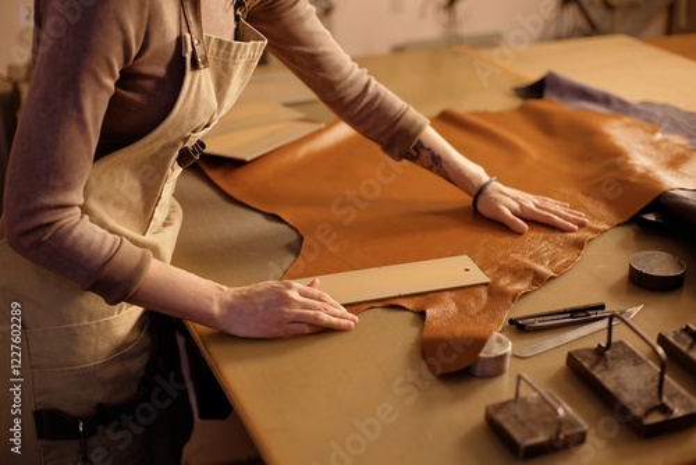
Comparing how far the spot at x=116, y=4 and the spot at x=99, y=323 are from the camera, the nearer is the spot at x=116, y=4.
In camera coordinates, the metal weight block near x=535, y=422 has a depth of 5 ft.
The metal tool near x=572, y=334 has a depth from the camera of 5 ft.
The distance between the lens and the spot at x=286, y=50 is 7 ft.
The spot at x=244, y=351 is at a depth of 5 ft.
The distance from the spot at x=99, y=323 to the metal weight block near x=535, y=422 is 2 ft.
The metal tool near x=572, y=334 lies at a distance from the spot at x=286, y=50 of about 2 ft.
